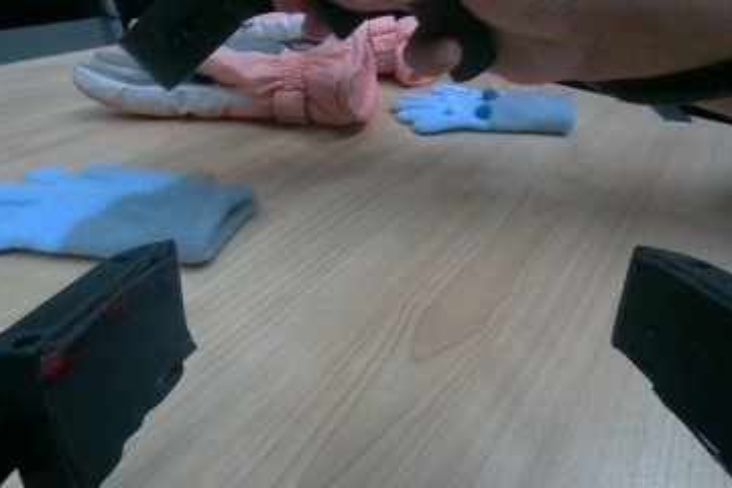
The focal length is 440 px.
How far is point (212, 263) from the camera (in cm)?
19.6
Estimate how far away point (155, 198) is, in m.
0.213
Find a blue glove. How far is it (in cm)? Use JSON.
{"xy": [460, 106], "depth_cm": 33.6}
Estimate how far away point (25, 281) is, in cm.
18.1
